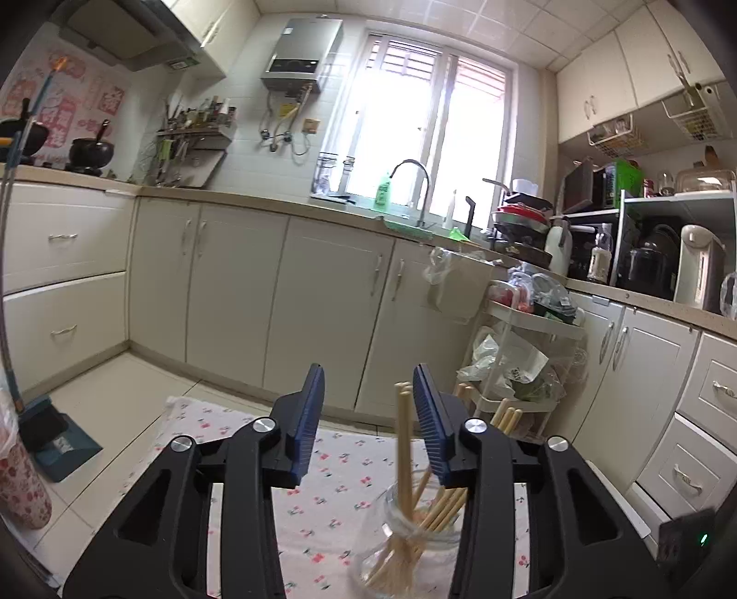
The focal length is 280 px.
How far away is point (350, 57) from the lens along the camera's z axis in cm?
129.1

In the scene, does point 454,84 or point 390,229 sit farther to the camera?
point 454,84

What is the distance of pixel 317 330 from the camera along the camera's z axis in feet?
3.259

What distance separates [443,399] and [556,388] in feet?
2.946

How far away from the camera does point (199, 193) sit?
35.22 inches

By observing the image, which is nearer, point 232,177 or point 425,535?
point 425,535

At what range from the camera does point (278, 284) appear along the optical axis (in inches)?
37.96

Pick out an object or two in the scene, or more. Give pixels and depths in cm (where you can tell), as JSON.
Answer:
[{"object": "loose chopstick", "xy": [404, 442], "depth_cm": 15.6}, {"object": "glass jar", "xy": [405, 559]}]

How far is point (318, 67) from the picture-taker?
113.9 cm

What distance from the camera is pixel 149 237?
920mm

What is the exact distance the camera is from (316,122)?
1354 mm

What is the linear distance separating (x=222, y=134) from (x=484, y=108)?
5.390 feet

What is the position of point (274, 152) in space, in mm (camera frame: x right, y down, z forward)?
(-512, -821, 1377)

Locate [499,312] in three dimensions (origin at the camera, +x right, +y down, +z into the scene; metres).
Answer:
(0.400, 0.039, 0.788)

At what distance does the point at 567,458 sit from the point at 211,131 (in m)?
1.736

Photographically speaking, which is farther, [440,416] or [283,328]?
[283,328]

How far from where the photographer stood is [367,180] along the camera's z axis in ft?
4.996

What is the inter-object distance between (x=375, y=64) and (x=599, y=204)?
1593 mm
